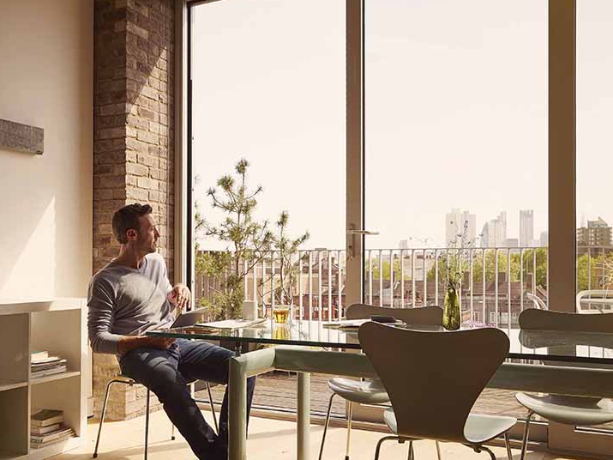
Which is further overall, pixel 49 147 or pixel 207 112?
pixel 207 112

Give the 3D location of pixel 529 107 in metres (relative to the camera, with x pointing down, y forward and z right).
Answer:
(-0.68, 3.88, 1.24)

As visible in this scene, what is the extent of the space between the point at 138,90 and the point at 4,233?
127 cm

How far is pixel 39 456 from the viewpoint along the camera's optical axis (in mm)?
3402

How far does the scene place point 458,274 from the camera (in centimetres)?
287

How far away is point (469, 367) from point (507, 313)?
3722mm

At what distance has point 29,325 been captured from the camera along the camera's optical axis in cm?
332

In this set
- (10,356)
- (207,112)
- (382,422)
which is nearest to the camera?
(10,356)

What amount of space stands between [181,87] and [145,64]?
313mm

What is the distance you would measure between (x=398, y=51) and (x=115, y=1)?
1808mm

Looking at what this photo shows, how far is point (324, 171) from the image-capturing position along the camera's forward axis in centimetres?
537

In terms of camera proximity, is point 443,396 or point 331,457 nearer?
point 443,396

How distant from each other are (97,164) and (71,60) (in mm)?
650

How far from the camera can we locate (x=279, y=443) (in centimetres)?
373

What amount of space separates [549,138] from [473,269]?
2.28 metres

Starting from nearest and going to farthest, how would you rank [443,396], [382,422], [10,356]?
[443,396], [10,356], [382,422]

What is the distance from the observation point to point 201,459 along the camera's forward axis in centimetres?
303

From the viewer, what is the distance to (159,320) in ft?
11.8

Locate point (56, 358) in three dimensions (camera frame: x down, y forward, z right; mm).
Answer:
(679, 3616, -1327)

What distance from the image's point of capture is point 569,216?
11.8ft

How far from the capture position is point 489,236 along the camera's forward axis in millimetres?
4929

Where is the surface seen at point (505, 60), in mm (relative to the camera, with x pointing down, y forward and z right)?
(-983, 4072, 1156)
